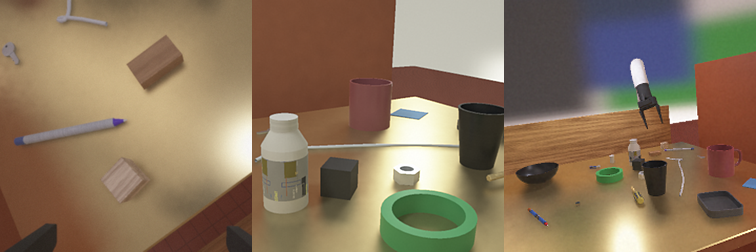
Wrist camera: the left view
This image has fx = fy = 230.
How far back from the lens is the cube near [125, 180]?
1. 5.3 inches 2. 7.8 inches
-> 2. 7.8 inches
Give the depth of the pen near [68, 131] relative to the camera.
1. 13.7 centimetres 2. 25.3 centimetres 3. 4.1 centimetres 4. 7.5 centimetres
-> 2. 25.3 centimetres
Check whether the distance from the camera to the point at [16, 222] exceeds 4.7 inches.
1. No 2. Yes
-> 2. Yes
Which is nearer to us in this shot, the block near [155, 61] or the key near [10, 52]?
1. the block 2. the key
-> 1. the block
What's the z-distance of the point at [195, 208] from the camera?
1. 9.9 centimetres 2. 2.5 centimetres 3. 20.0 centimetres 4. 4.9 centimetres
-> 3. 20.0 centimetres
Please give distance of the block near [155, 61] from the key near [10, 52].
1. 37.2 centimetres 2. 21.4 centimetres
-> 2. 21.4 centimetres
